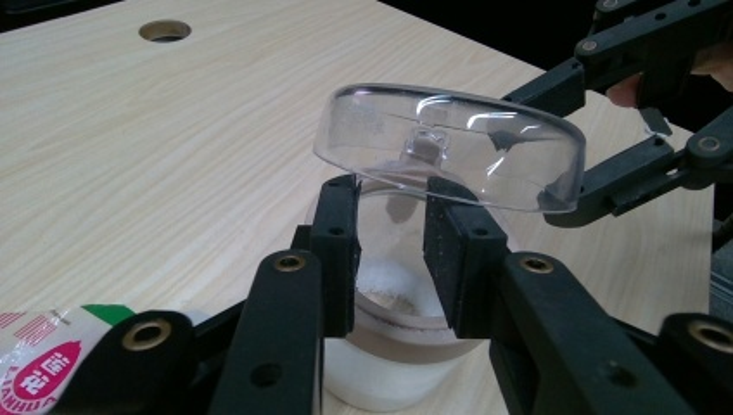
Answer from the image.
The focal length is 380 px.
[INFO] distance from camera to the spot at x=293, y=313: 61 millimeters
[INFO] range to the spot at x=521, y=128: 93 millimeters
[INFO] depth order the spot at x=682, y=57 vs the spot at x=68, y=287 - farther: the spot at x=68, y=287
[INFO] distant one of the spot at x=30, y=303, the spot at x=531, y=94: the spot at x=30, y=303
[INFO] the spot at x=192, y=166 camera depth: 268 millimeters
